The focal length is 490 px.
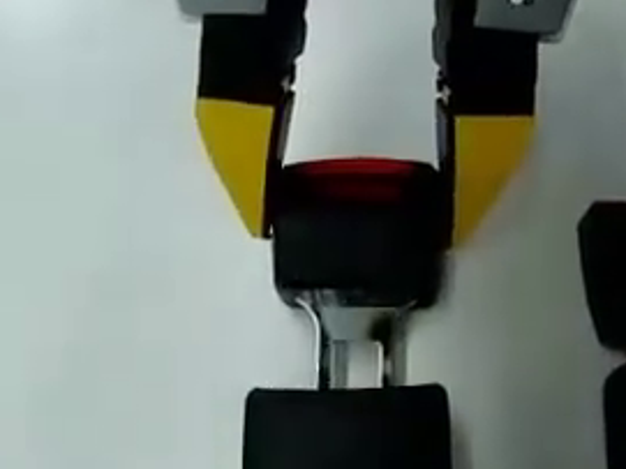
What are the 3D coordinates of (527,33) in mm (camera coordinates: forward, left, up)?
(106, -50, 52)

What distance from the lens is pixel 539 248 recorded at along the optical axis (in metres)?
0.15

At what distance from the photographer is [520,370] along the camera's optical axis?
132 millimetres

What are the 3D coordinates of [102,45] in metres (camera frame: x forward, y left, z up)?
(0.272, 0.129, 0.123)

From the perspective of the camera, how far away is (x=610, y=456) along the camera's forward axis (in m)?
0.10

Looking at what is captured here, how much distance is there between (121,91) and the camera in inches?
9.32

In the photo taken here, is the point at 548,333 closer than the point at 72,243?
Yes

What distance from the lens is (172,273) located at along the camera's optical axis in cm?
16.9

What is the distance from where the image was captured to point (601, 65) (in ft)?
0.66

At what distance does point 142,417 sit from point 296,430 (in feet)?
0.21

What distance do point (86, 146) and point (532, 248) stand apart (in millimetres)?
198

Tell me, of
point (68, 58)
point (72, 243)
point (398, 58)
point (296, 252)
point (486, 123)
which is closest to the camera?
point (486, 123)

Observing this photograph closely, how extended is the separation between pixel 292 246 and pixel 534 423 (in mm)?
87

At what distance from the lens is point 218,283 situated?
6.44 inches

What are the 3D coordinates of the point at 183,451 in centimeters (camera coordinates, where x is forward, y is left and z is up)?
(13.4, 4.0, -6.4)

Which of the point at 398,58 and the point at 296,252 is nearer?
the point at 296,252

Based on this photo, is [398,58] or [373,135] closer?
[373,135]

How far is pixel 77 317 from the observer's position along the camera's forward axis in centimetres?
16.7

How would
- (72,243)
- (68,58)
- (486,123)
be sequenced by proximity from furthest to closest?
(68,58)
(72,243)
(486,123)

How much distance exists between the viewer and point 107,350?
0.515 ft

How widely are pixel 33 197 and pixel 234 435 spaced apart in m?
0.15

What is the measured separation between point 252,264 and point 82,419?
79mm

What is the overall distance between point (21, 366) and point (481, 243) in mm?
174
